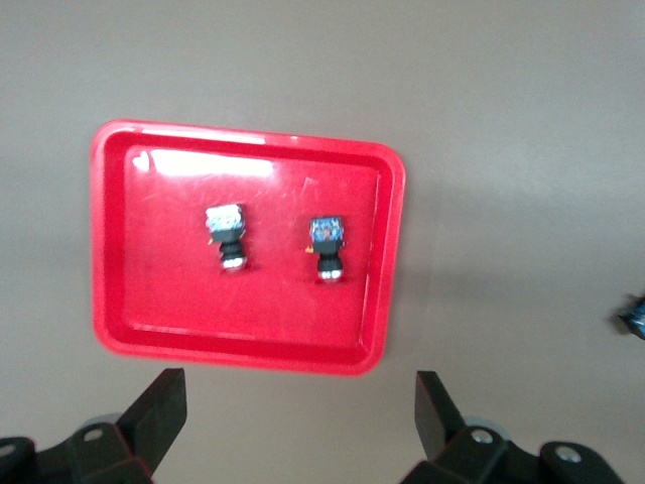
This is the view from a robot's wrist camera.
the red tray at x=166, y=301 depth: 0.463 meters
the red tray left or right of hand: left
